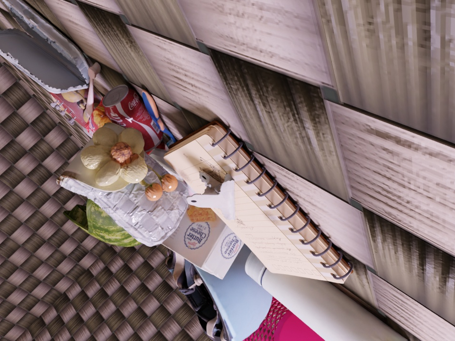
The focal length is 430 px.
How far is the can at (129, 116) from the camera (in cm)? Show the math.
Edge pixels: (109, 91), (158, 146)
True span ≈ 10.8 cm
Span in the image = √((158 − 109)² + (146 − 91)²) = 74 px
Distance = focal length × true span / span in the image = 430 × 10.8 / 74 = 62.8 cm
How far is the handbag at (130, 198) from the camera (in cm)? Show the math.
Edge pixels: (78, 152), (179, 223)
True span ≈ 16.9 cm
Span in the image = √((179 − 78)² + (223 − 152)²) = 123 px
Distance = focal length × true span / span in the image = 430 × 16.9 / 123 = 59.1 cm
